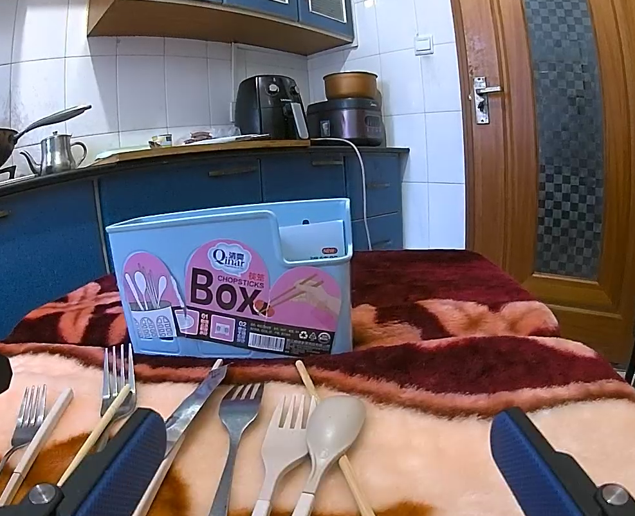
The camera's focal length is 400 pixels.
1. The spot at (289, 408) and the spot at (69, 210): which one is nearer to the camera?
The spot at (289, 408)
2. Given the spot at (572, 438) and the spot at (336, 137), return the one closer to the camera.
The spot at (572, 438)
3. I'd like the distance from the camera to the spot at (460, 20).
48.5 inches
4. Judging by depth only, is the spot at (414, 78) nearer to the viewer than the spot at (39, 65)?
No
